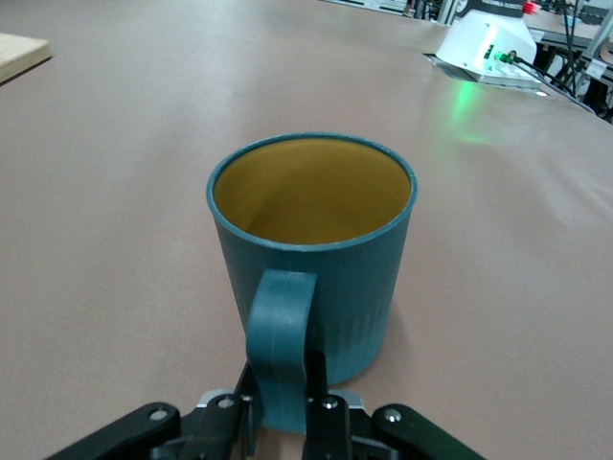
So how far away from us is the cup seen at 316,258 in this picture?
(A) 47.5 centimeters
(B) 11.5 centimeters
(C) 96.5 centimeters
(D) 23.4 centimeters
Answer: B
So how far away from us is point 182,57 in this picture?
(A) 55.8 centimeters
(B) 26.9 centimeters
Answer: A
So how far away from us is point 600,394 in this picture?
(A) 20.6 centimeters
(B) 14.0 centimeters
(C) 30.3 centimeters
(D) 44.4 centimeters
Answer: A
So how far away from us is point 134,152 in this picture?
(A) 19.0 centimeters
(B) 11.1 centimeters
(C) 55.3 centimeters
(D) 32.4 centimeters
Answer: D
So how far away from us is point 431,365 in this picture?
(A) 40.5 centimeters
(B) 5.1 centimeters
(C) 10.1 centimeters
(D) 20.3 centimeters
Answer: D
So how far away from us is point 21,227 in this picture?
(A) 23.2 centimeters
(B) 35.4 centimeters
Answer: A
